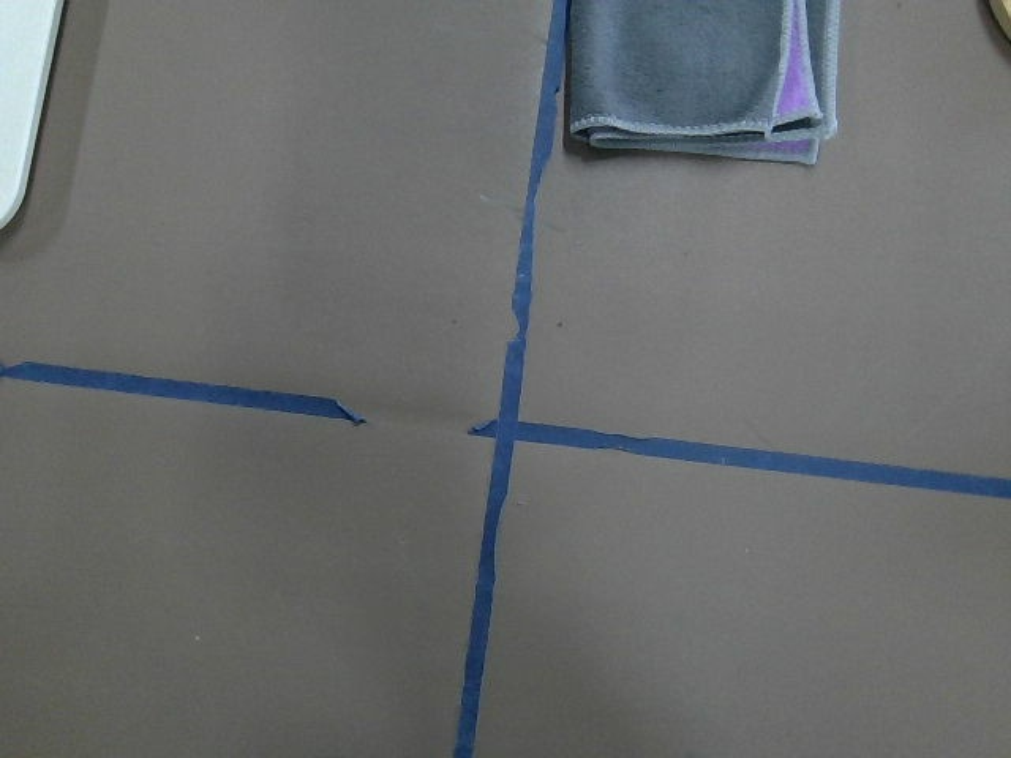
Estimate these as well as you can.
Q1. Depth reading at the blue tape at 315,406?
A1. Roughly 38.1 cm

